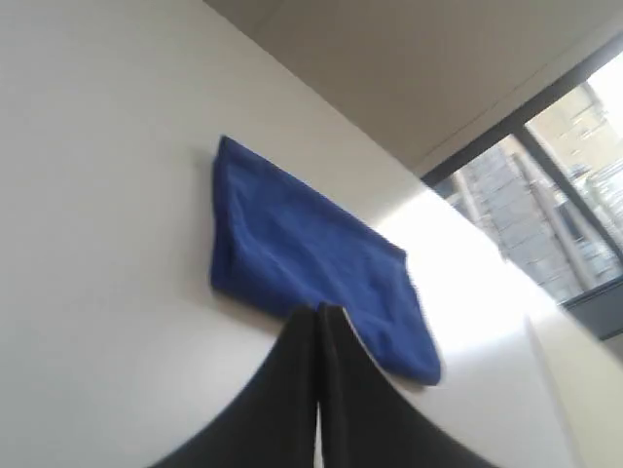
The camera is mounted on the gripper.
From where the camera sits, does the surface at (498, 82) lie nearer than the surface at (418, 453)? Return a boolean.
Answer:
False
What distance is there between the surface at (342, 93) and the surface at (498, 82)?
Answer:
~33.4 centimetres.
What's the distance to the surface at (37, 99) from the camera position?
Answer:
~32.5 centimetres.
